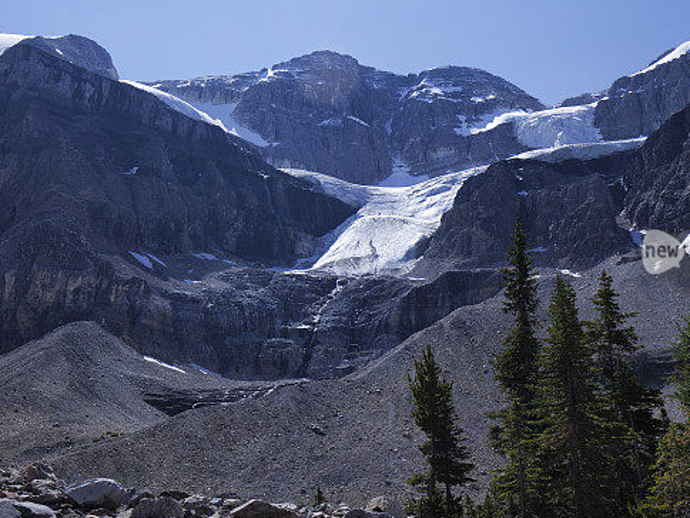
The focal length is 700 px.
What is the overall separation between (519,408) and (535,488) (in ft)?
13.5

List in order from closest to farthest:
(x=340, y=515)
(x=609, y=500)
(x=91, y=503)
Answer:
(x=91, y=503)
(x=340, y=515)
(x=609, y=500)

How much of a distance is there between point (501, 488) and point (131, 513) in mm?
27651

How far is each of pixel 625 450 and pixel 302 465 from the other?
46.8 meters

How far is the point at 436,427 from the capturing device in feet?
132

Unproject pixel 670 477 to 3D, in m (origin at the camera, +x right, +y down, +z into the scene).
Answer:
(11.19, 7.50, 23.31)

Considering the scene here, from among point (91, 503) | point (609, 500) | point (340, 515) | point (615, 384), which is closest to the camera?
point (91, 503)

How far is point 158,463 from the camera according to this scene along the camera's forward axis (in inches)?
2938

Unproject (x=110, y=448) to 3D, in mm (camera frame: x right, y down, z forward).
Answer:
(-24702, 20138, 75707)

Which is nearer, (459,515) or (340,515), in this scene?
(340,515)

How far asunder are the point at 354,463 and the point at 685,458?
53958 mm

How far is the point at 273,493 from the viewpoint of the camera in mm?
68096

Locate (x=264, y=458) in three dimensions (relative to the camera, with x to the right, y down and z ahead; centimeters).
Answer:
(-860, 2169, 7640)

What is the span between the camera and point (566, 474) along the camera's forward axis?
100.0 ft

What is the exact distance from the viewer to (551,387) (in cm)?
3109

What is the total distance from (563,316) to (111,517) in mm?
24582

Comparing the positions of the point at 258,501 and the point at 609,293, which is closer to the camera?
the point at 258,501

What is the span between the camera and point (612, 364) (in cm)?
3761

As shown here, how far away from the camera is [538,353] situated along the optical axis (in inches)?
1506

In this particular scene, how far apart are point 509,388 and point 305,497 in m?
35.8

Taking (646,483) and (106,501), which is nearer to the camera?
(106,501)

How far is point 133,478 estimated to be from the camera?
235 ft

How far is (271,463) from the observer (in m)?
75.4
